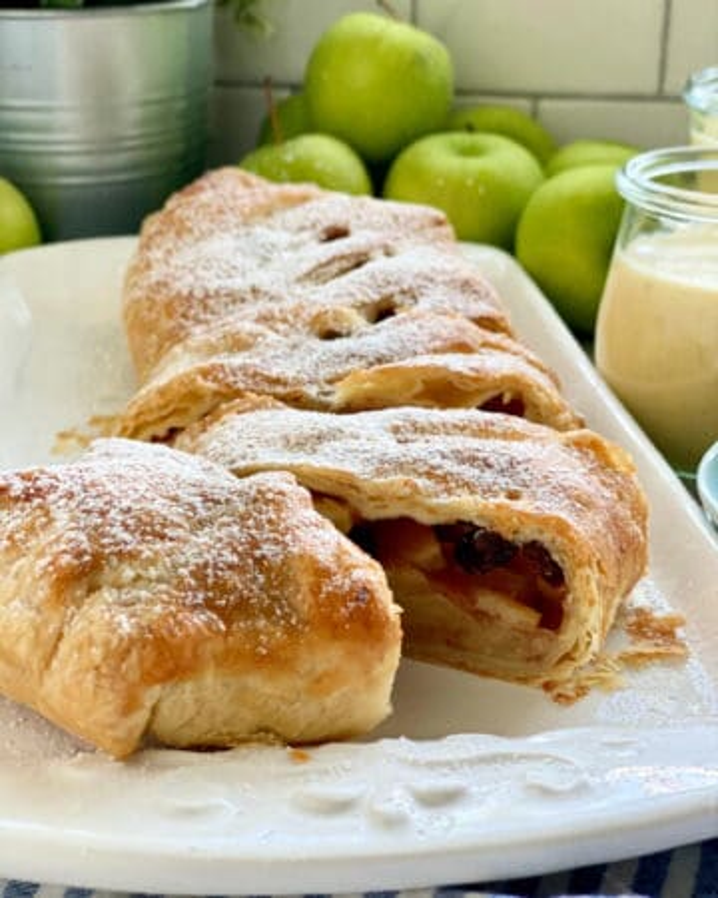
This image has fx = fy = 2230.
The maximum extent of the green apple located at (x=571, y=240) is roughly 0.073 m.
